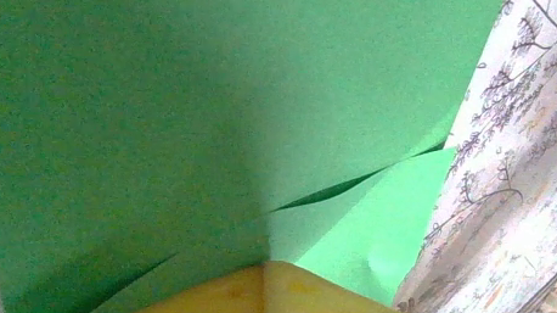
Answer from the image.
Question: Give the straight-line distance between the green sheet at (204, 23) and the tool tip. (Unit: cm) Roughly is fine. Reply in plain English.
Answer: The Euclidean distance from the gripper fingertips to the green sheet at (204, 23) is 6 cm.

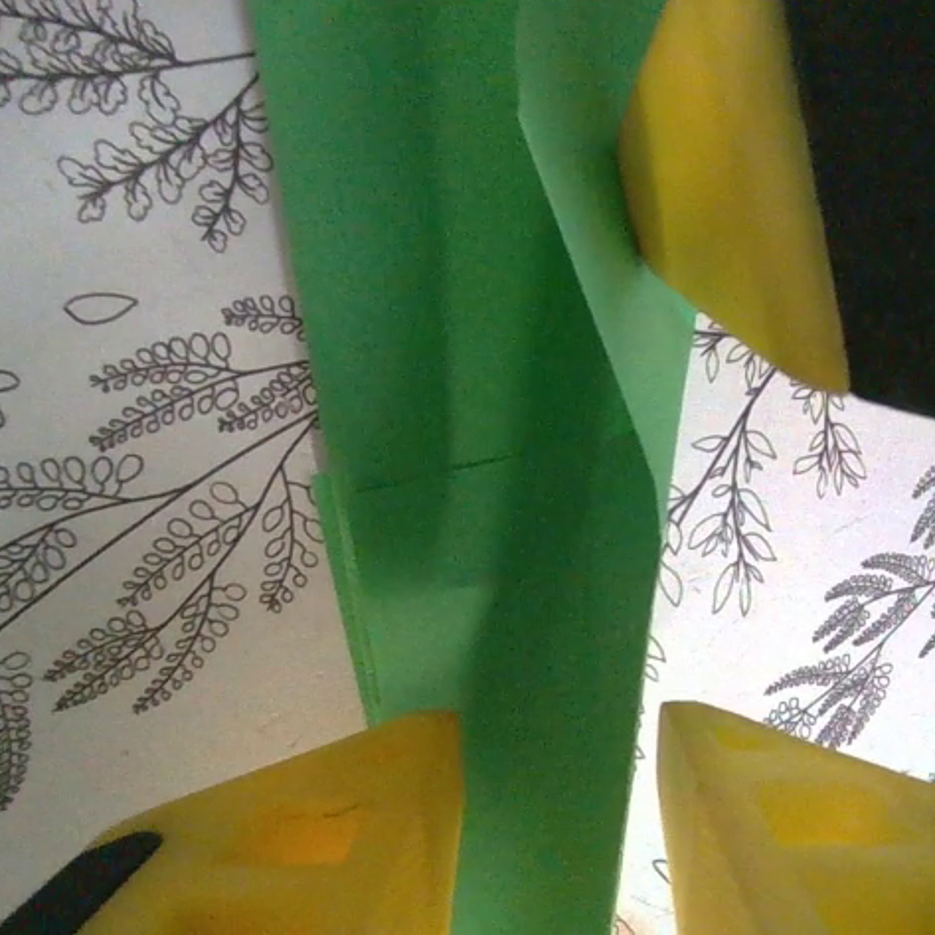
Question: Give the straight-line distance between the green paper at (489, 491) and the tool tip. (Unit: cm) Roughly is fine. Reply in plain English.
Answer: The Euclidean distance from the gripper fingertips to the green paper at (489, 491) is 3 cm.

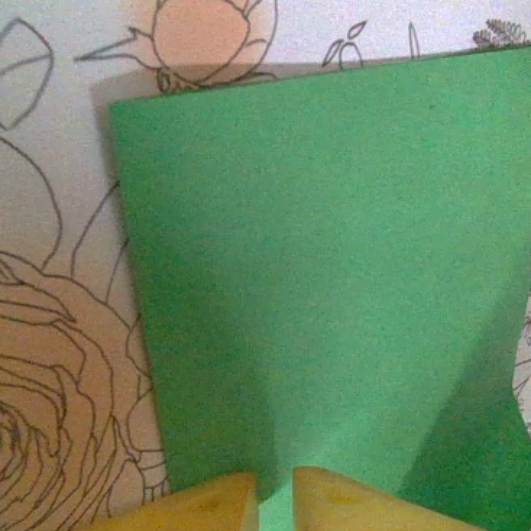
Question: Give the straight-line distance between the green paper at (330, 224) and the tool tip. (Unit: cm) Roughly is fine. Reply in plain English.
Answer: The Euclidean distance from the gripper fingertips to the green paper at (330, 224) is 5 cm.

